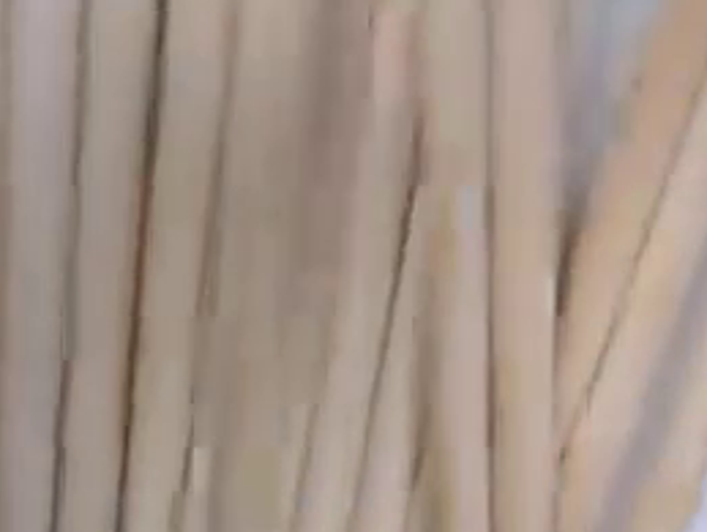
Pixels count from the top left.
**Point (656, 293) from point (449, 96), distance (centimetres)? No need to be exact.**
3 centimetres

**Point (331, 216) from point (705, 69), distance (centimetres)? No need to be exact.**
4 centimetres

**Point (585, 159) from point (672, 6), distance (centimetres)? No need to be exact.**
2 centimetres

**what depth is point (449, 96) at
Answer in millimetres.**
136 millimetres

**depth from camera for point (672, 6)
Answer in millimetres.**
132 millimetres

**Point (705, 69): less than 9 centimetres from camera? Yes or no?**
no

